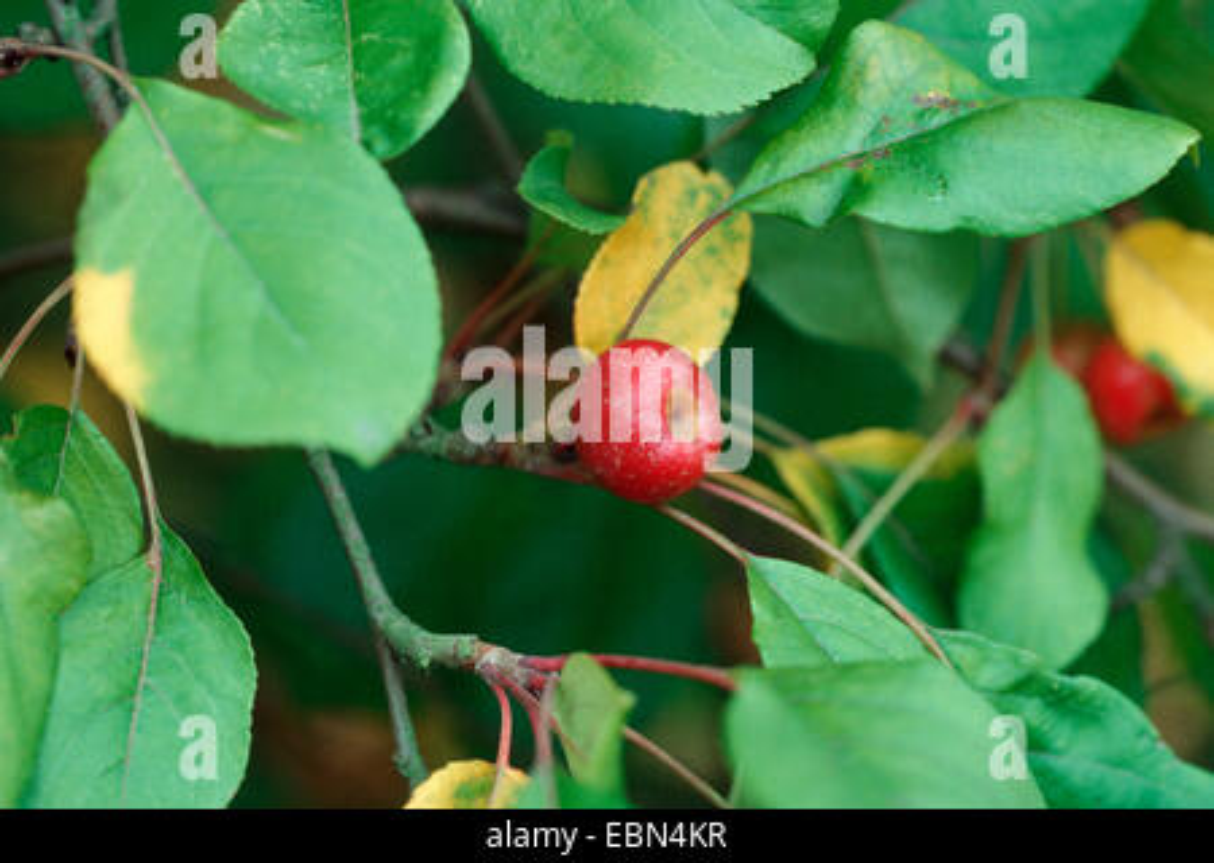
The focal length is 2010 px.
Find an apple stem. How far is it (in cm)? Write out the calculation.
Location: (834, 556)
Endpoints: (700, 484), (950, 664)
Span in pixels = √((950 − 700)² + (664 − 484)²) = 308 px
Physical span ≈ 4.1 cm
Distance = focal length × physical span / span in pixels = 2010 × 4.1 / 308 = 26.8 cm
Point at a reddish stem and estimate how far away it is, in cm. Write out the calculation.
Location: (640, 667)
Endpoints: (524, 659), (732, 678)
Span in pixels = √((732 − 524)² + (678 − 659)²) = 209 px
Physical span ≈ 2.3 cm
Distance = focal length × physical span / span in pixels = 2010 × 2.3 / 209 = 22.1 cm
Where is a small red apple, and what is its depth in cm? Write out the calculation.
Location: (646, 422)
Endpoints: (632, 341), (659, 502)
Span in pixels = √((659 − 632)² + (502 − 341)²) = 163 px
Physical span ≈ 2.1 cm
Distance = focal length × physical span / span in pixels = 2010 × 2.1 / 163 = 25.9 cm
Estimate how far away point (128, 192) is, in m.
0.216
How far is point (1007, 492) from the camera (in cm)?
31.9
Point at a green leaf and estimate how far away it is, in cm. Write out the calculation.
Location: (950, 146)
Endpoints: (767, 146), (1182, 152)
Span in pixels = √((1182 − 767)² + (152 − 146)²) = 415 px
Physical span ≈ 5.1 cm
Distance = focal length × physical span / span in pixels = 2010 × 5.1 / 415 = 24.7 cm
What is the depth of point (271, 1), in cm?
24.2
